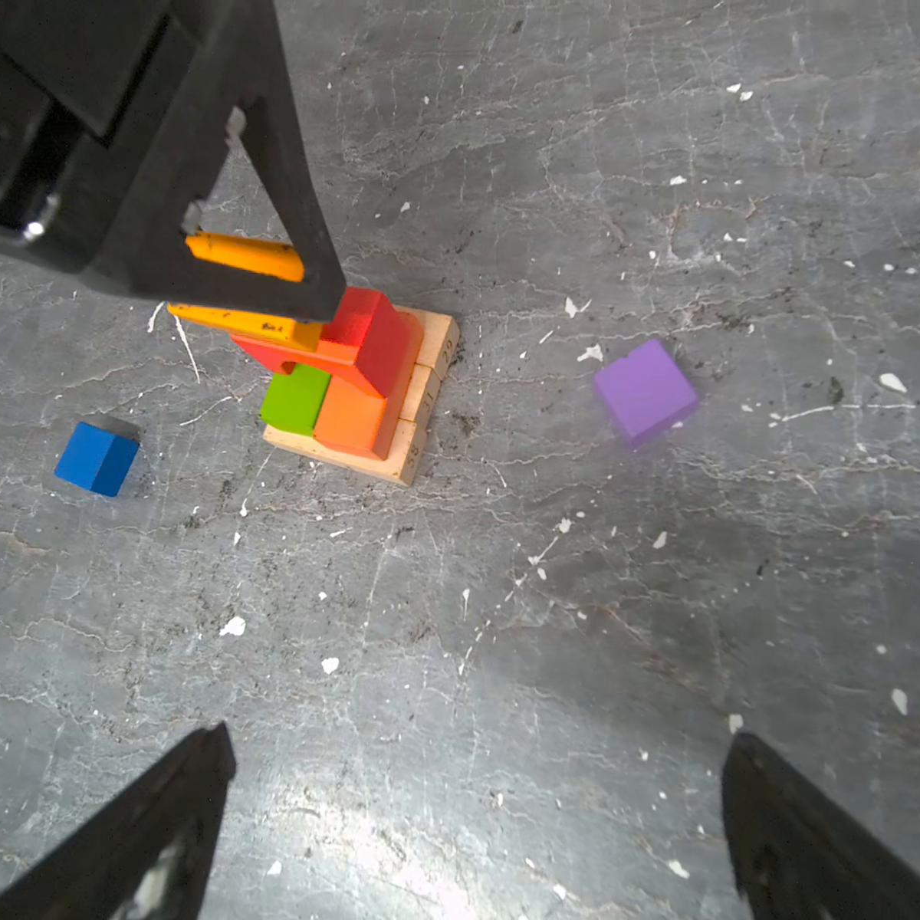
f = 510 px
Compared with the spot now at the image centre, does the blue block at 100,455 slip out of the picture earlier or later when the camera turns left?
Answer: later
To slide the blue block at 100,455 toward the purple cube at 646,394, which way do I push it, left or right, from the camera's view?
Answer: right
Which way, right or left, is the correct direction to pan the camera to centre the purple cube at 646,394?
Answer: right
